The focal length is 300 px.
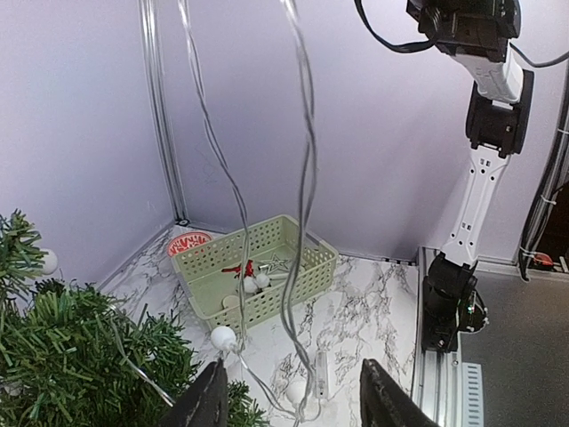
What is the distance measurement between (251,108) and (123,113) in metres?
0.34

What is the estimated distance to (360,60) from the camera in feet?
1.82

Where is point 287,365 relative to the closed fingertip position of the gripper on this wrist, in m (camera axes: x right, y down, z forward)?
(-0.005, 0.192, 0.371)

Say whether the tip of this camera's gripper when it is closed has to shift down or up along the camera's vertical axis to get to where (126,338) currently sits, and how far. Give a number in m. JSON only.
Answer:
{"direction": "down", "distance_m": 0.022}

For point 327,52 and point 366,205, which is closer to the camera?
point 327,52

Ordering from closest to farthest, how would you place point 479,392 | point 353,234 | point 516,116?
point 516,116
point 479,392
point 353,234

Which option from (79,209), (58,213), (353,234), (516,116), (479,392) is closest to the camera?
(516,116)

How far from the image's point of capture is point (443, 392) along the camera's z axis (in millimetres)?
387

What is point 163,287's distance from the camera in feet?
2.08

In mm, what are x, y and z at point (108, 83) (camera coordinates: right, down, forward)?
(-444, -332, 588)

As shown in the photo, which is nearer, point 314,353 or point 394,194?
point 314,353

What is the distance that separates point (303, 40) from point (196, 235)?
524 millimetres

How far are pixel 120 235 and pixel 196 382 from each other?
771mm

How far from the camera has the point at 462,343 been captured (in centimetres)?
46.2

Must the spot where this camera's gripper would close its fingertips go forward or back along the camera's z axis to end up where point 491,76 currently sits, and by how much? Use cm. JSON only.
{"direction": "forward", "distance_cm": 14.3}

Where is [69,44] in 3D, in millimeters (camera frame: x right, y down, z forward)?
(-480, -379, 454)

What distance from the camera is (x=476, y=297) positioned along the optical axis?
551 mm

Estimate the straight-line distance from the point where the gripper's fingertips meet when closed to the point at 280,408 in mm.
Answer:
381

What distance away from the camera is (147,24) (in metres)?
0.63

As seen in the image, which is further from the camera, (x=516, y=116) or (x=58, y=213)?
(x=58, y=213)

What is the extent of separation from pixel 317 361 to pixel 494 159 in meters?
0.42

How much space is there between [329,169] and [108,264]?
0.62 meters

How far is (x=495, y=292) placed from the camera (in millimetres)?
558

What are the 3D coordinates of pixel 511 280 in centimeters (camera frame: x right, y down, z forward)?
(53.5, 14.8, 57.9)

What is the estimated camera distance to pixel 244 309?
498mm

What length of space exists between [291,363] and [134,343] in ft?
1.20

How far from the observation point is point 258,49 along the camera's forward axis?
61.0 centimetres
